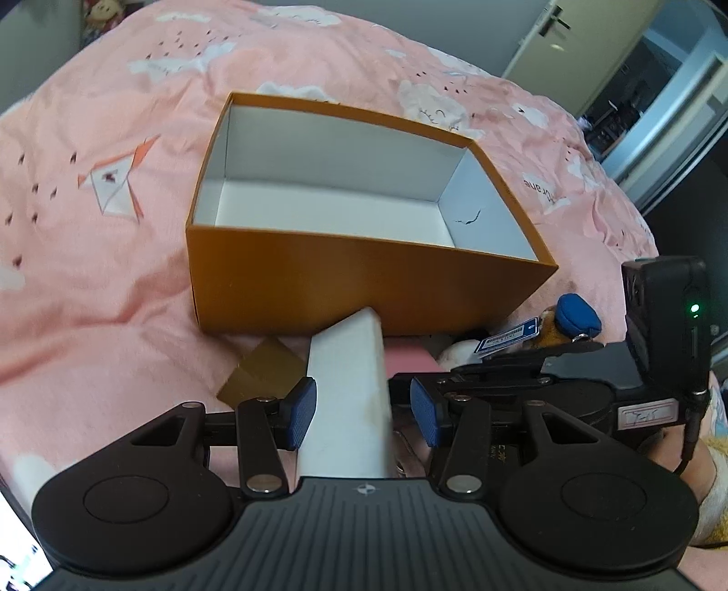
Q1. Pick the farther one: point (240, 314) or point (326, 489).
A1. Point (240, 314).

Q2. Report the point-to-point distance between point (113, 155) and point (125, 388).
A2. About 0.288 m.

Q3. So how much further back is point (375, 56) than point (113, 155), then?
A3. About 0.239 m.

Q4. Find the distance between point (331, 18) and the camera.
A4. About 0.752 m.

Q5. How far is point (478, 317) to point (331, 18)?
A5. About 1.007 m.

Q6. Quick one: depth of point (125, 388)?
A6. About 0.162 m.

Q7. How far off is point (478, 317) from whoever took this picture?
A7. About 0.311 m.

